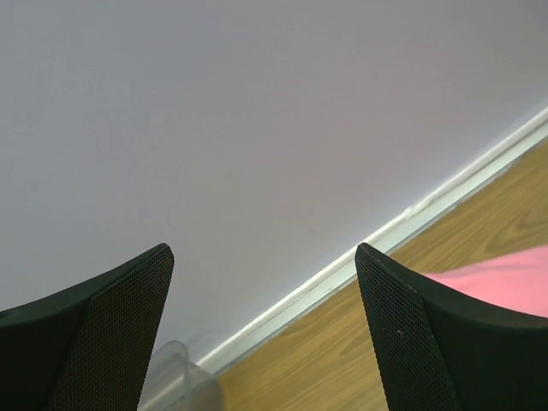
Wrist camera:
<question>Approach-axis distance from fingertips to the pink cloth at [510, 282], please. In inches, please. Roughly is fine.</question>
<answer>2 inches</answer>
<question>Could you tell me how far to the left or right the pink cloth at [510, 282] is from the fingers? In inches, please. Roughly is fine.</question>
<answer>9 inches to the right</answer>
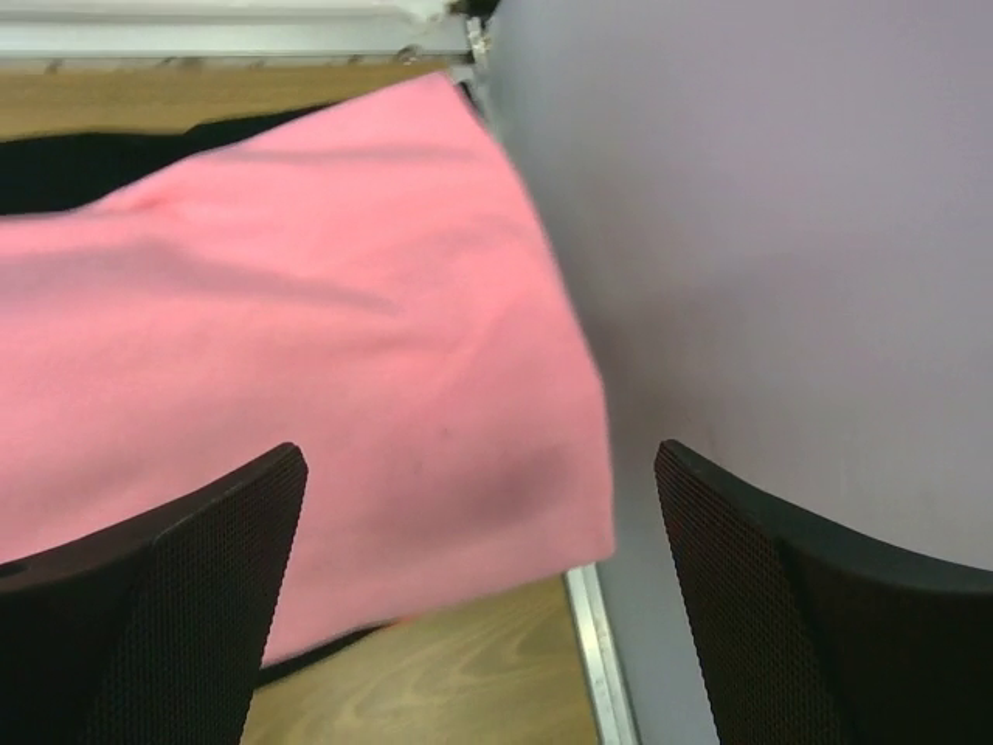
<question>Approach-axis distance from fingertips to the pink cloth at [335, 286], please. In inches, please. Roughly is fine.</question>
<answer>3 inches</answer>
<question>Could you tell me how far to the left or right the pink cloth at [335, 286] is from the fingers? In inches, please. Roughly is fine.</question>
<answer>2 inches to the left</answer>
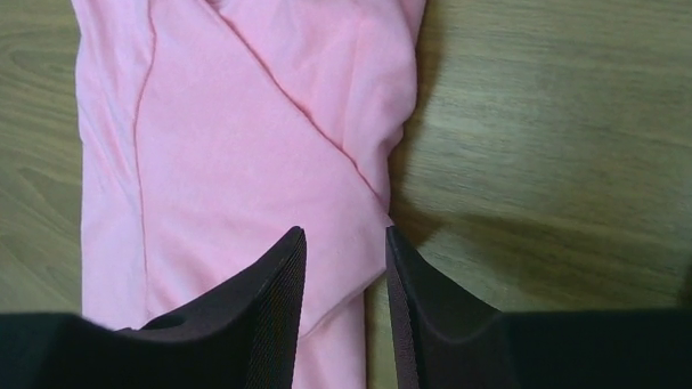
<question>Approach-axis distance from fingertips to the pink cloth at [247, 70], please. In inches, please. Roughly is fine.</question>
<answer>3 inches</answer>
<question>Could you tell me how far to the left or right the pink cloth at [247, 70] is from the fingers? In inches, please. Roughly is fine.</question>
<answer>2 inches to the left</answer>
